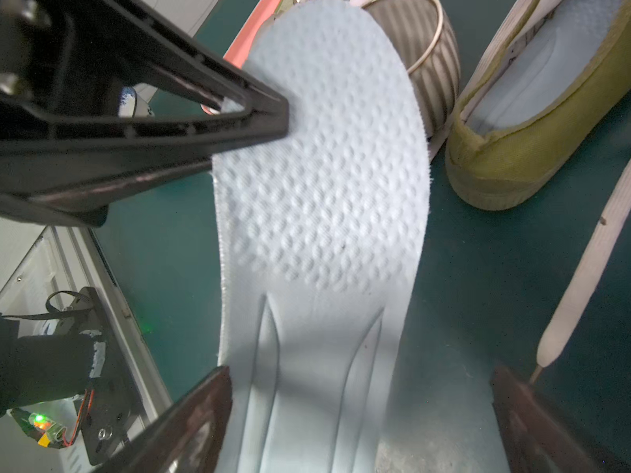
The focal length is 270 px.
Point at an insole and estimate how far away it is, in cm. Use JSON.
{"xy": [322, 196], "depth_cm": 10.0}
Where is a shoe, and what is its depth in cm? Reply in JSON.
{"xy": [568, 54], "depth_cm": 18.0}
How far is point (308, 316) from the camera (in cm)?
9.8
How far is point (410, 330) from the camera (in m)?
0.205
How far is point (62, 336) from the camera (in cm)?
29.0
